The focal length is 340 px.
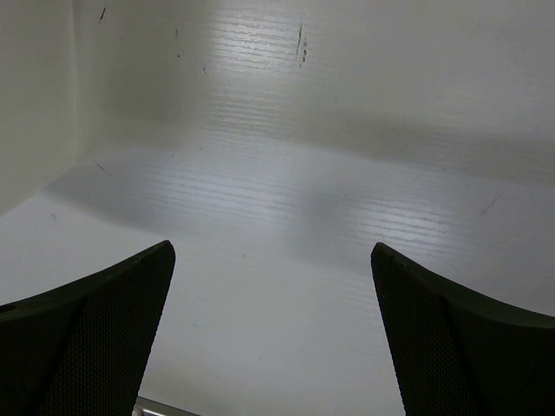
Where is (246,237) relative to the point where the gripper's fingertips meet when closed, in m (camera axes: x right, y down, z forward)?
(-0.021, 0.002, 0.085)

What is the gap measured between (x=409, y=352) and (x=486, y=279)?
0.431 feet

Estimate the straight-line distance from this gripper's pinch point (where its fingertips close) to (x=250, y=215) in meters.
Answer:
0.080

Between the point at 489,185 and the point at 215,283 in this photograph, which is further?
the point at 215,283

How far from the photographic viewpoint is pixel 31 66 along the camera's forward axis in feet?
0.704

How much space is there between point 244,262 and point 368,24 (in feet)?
0.544

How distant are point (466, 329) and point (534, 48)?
14.9 cm

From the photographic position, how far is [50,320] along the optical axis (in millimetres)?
72

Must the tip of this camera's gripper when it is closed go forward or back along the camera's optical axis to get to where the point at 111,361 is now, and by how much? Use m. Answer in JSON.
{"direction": "back", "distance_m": 0.052}

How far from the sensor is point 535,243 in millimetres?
189

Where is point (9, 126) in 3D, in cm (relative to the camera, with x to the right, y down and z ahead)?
(-19.6, -5.6, 23.8)

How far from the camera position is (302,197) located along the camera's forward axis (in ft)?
0.694

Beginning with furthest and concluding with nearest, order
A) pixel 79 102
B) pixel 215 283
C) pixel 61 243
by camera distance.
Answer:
pixel 61 243 → pixel 215 283 → pixel 79 102

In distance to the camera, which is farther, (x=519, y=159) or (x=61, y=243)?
(x=61, y=243)

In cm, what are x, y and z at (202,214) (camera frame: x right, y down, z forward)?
(-5.7, 0.6, 23.5)

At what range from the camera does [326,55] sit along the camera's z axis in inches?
6.92

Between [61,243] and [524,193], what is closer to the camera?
[524,193]

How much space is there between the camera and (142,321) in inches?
4.62

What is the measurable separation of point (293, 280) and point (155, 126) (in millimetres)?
137

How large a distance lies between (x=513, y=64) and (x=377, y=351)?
0.652 feet

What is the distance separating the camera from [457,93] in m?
0.168

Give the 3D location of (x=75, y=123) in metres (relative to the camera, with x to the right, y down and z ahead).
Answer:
(-0.143, -0.056, 0.229)

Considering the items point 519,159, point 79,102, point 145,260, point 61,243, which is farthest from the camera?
point 61,243

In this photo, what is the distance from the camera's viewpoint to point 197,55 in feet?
0.627

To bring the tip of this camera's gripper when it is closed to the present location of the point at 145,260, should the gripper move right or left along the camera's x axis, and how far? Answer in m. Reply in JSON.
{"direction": "left", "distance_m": 0.044}

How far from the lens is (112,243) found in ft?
0.872

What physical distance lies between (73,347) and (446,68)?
18.5 cm
